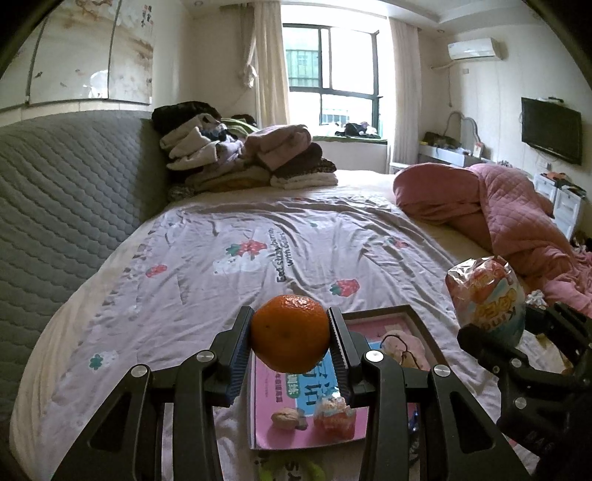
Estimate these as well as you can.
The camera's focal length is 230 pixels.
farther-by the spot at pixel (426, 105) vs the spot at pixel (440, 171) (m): 1.54
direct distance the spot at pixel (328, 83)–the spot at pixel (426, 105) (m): 1.48
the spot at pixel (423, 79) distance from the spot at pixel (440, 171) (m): 2.77
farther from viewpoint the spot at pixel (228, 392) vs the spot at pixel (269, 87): spot at pixel (269, 87)
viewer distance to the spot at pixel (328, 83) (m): 2.69
